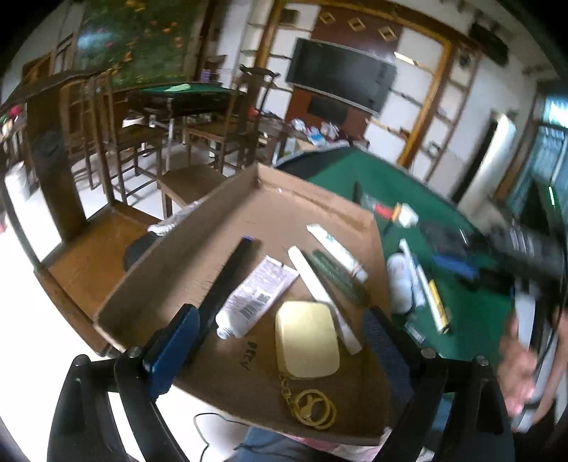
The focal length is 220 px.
The depth of the spot at (348, 326) exceeds that of the spot at (266, 386) by 5.1 centimeters.
As for the spot at (271, 324) and the spot at (431, 151), the farther away is the spot at (431, 151).
The depth at the spot at (302, 247) is 26.0 centimeters.
Of the two, the spot at (430, 303) and the spot at (100, 182), the one nearest the camera is the spot at (430, 303).
The distance separating the spot at (431, 151) and the spot at (430, 303) is roughly 245.2 centimeters.
